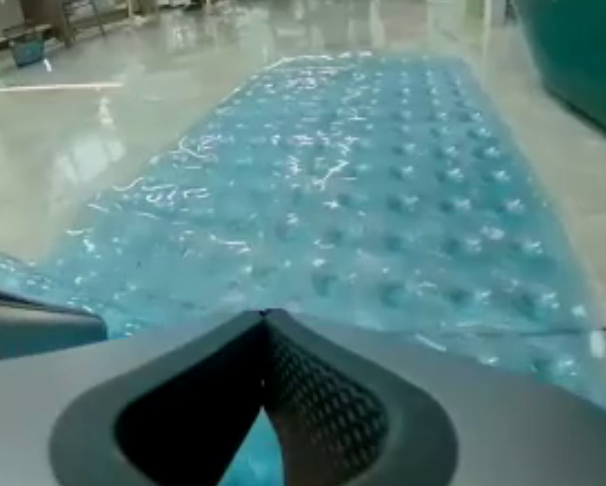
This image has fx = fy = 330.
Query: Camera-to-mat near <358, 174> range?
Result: 303 millimetres.
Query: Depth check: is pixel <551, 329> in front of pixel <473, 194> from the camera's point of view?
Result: Yes.
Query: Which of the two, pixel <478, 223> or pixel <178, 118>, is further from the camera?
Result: Pixel <178, 118>.
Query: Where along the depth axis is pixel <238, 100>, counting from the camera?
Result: 483 millimetres.
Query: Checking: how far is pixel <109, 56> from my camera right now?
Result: 1086 millimetres.
